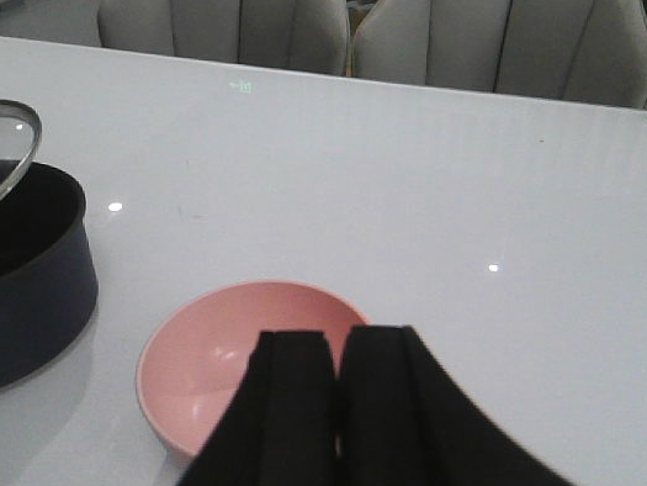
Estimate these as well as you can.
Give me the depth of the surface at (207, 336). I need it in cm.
approximately 38.3 cm
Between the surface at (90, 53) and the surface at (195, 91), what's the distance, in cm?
approximately 24.5 cm
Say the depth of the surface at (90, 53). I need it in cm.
approximately 93.6 cm
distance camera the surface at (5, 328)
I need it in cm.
approximately 37.2 cm
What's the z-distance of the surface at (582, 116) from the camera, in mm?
approximately 736 mm
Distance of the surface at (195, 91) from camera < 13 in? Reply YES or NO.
NO
